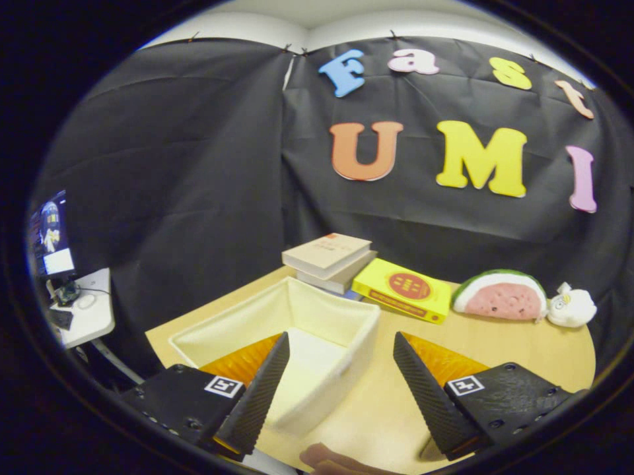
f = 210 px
The cream fabric storage box at (341, 309) is how far from the camera? (Unit: inches) Answer in JSON.
=> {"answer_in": 12.5}
Need the closer of the watermelon plush at (500, 296) and the spot at pixel (426, 256) to the camera. Answer in JSON.
=> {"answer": "watermelon plush at (500, 296)"}
depth check: the spot at pixel (387, 121) vs the yellow book at (403, 289), which is farther
Answer in JSON.
=> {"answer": "spot at pixel (387, 121)"}
